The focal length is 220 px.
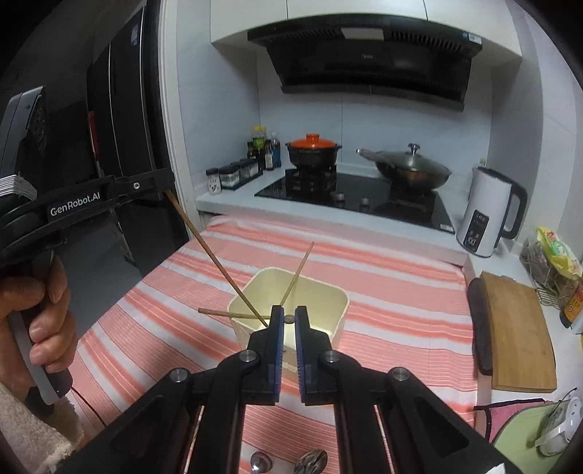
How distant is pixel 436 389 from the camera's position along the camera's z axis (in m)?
0.27

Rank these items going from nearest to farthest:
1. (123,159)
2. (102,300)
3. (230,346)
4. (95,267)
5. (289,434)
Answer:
(289,434), (230,346), (123,159), (102,300), (95,267)

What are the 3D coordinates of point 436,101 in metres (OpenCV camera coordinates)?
(0.702, -0.708, 0.698)

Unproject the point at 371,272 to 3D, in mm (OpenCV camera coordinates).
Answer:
(214, 52, 547)

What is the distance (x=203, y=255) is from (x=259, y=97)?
1005 millimetres

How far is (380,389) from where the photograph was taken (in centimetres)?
6.1

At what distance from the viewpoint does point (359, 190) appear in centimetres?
86.9

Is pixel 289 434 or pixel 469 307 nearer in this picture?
pixel 289 434

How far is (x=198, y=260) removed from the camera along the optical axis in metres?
0.63

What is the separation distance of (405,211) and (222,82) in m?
0.97

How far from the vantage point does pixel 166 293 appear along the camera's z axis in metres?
0.52

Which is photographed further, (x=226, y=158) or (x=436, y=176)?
(x=226, y=158)

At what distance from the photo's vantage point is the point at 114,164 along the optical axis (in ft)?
3.31

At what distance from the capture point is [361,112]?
911mm

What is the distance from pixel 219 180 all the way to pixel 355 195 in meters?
0.57

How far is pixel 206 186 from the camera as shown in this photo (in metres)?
0.93

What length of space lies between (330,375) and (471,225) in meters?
0.66

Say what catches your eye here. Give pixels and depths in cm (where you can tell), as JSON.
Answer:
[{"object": "pot", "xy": [313, 150], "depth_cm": 81.0}, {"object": "white kettle", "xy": [485, 215]}, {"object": "wooden cutting board", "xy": [517, 328]}, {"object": "striped cloth", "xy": [383, 270], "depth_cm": 55.0}, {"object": "cream square utensil holder", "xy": [310, 292], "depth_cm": 38.0}, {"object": "chopstick", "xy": [215, 255]}]
